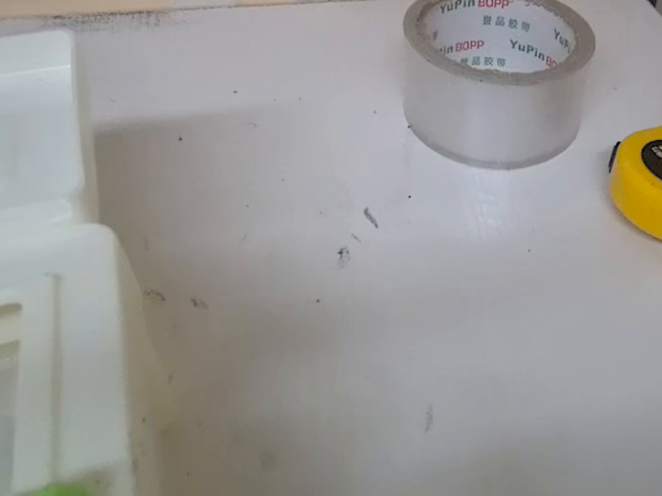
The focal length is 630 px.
The depth gap between point (532, 266) and the farther point (149, 51) is 0.145 m.
Point (633, 31) has a depth from the camera of 0.403 m.
Point (591, 242) lies at roughly 0.271 m from the camera.
Measured point to point, point (633, 31) and point (532, 266) are 0.237 m apart.
Taking depth into account, point (243, 435) and point (591, 242) are 0.165 m apart.
